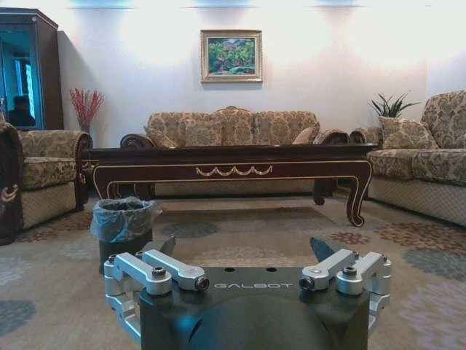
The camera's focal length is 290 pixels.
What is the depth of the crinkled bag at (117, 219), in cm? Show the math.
Actual span ≈ 26.0 cm
Opposite edges: (92, 222), (157, 216)
Span in pixels = √((157 − 92)² + (222 − 216)²) = 65 px
Distance from the camera = focal length × actual span / span in pixels = 290 × 26.0 / 65 = 116.0 cm
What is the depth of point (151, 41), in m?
3.602
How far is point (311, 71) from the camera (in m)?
3.698
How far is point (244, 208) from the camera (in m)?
2.356
